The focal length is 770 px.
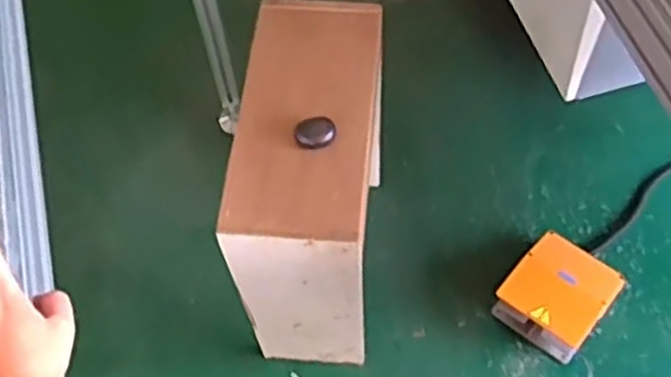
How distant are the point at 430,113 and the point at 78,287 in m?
0.959

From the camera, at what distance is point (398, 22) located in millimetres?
2322

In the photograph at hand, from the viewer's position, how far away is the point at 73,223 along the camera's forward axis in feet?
5.954

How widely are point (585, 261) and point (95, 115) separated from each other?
1202 millimetres

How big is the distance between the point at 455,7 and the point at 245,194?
4.483 feet

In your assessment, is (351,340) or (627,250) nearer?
(351,340)

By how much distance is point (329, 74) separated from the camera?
1243mm

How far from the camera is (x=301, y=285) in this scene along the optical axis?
1.261 metres

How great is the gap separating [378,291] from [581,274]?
1.434ft

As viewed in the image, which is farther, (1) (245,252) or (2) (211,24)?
(2) (211,24)

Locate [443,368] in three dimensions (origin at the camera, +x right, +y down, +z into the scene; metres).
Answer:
(0.228, 0.382, 1.625)

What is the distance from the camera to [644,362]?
1.653 metres

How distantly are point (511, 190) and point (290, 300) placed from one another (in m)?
0.752

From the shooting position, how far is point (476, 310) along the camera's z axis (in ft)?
5.590

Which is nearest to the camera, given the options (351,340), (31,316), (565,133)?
(31,316)

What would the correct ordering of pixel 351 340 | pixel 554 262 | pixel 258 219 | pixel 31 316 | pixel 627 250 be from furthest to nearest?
pixel 627 250, pixel 554 262, pixel 351 340, pixel 258 219, pixel 31 316

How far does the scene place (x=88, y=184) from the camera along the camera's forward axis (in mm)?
1855

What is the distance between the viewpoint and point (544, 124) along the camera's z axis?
6.636 feet

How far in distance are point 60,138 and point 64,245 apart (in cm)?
26.6

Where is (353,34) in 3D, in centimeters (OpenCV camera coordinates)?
(3.1, -26.0, 129.8)

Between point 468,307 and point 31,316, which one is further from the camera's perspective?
point 468,307

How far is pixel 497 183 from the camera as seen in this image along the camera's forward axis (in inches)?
72.62

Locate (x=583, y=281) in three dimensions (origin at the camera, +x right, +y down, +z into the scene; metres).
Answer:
(0.530, 0.198, 1.637)
